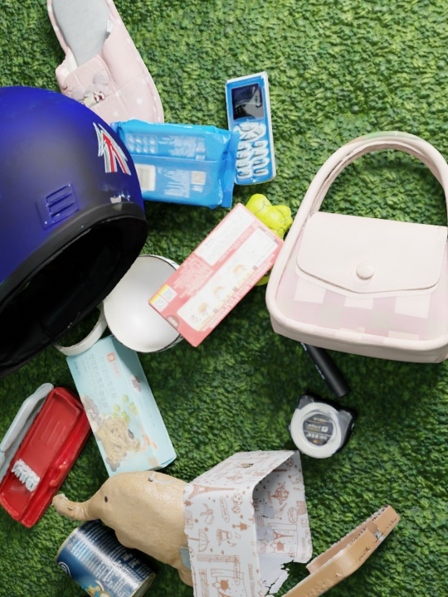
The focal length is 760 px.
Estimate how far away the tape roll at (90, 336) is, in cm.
97.0
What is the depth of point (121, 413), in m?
0.931
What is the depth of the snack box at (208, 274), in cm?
84.7
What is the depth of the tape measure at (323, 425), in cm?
85.2
